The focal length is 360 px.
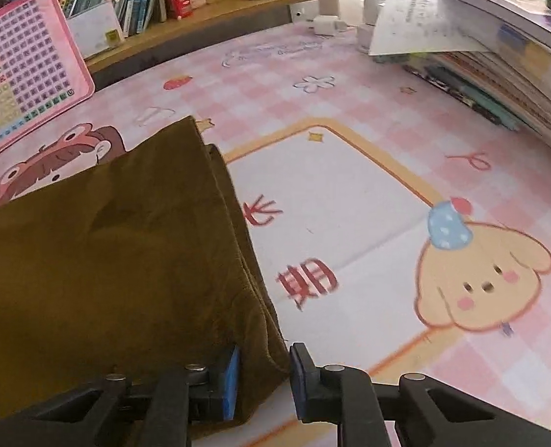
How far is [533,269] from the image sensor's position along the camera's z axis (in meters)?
0.177

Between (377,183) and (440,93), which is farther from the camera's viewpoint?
(440,93)

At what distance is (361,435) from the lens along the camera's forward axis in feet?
0.195

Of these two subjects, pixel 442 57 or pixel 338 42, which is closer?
pixel 442 57

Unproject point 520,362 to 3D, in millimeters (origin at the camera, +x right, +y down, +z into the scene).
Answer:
(122, 64, 142)

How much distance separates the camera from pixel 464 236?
0.658 feet

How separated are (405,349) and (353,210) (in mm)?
96

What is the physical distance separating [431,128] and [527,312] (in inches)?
6.88

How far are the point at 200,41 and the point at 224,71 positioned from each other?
172 millimetres

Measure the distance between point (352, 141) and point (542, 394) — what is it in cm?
21.9

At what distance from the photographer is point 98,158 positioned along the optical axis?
1.072 ft

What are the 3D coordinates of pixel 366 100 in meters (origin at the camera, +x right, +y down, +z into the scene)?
(0.085, -0.116, 0.323)

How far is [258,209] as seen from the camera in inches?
9.42

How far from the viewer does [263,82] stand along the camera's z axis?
37.9 centimetres

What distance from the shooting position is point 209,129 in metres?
0.323

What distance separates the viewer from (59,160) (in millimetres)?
346

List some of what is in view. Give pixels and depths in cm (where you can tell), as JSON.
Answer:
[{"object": "pink checked table mat", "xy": [372, 101], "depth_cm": 32.2}, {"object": "olive-brown garment", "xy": [88, 261]}]

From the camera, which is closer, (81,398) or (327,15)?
(81,398)
